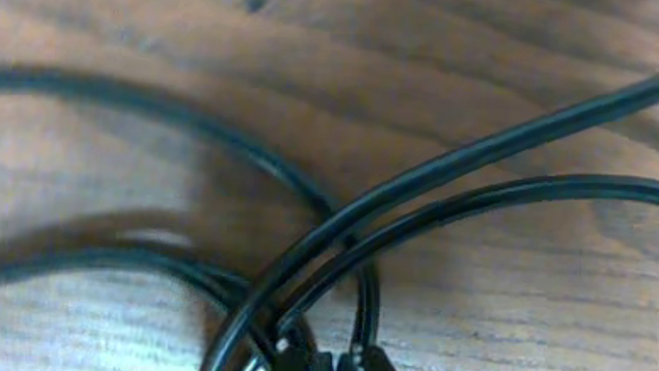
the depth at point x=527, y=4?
Roughly 4.4 inches.
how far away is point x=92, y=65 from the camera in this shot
Roughly 4.3 inches.
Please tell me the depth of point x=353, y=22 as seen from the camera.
Roughly 4.4 inches.
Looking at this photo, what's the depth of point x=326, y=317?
Roughly 4.6 inches.
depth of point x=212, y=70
Roughly 4.3 inches.
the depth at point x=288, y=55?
Roughly 4.4 inches.
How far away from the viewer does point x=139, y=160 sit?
Roughly 4.4 inches.
